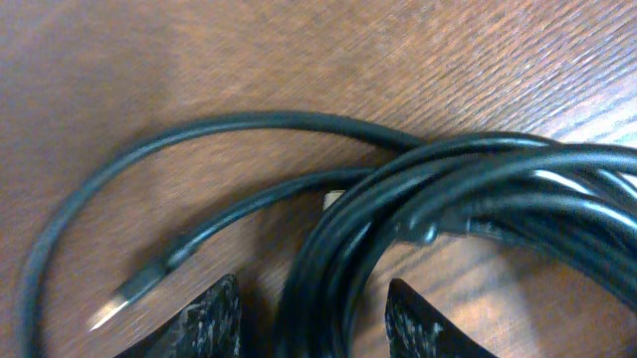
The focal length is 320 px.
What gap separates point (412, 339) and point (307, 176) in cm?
5.6

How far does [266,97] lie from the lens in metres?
0.113

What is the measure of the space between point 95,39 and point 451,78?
13.3cm

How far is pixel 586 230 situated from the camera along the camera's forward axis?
3.26 inches

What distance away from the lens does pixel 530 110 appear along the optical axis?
10.0cm

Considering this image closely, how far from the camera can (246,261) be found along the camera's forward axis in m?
0.115

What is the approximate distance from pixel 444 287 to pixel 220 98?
0.330ft

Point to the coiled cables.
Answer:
[449, 189]

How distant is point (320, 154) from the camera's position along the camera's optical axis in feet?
0.363

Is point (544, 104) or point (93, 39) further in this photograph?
point (93, 39)

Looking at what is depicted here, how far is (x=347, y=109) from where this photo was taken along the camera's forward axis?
0.358 feet

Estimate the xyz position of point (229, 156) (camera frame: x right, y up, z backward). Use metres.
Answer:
(-0.032, 0.008, -0.116)

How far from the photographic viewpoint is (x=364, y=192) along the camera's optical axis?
3.63 inches

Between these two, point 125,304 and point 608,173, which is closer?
point 608,173

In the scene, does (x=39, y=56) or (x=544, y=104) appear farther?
(x=39, y=56)

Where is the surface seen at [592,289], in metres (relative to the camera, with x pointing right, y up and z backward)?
(0.084, -0.034, -0.098)

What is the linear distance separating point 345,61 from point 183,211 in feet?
0.259

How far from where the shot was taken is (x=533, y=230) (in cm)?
8.7
